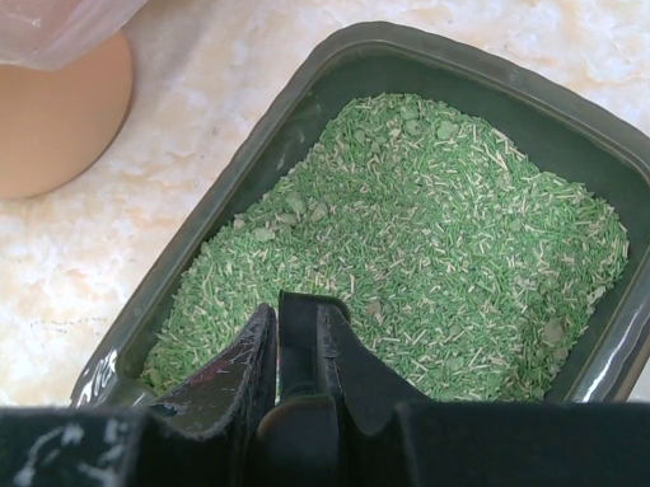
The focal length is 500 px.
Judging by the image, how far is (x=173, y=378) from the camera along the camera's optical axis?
1.042 ft

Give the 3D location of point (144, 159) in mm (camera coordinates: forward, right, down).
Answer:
(420, -153, -71)

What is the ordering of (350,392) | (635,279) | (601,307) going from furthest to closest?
(601,307) > (635,279) > (350,392)

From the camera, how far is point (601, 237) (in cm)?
31.5

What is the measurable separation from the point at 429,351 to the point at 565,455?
10.87 inches

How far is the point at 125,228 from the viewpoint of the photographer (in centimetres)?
40.5

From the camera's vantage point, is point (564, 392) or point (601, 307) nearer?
point (564, 392)

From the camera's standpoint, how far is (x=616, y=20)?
1.252 feet

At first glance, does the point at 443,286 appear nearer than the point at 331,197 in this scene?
Yes

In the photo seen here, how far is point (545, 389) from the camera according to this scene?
31.0 cm

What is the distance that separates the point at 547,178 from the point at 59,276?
15.02 inches

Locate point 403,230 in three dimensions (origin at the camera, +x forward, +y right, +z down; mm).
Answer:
(340, 53, -9)

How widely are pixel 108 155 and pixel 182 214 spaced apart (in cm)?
9.4

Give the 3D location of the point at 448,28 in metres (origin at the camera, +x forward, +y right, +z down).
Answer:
(0.404, 0.100, -0.174)

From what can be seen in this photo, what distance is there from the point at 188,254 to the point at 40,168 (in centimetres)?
18.5

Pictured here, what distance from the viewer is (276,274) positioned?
326 millimetres

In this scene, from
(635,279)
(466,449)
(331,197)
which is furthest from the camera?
(331,197)

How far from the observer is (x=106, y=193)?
0.42 m

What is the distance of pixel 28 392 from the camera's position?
380mm

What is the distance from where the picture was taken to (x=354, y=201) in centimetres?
35.6

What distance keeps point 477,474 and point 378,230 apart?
1.010 feet

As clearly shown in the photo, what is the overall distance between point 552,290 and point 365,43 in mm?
195

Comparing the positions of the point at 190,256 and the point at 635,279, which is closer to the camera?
the point at 635,279
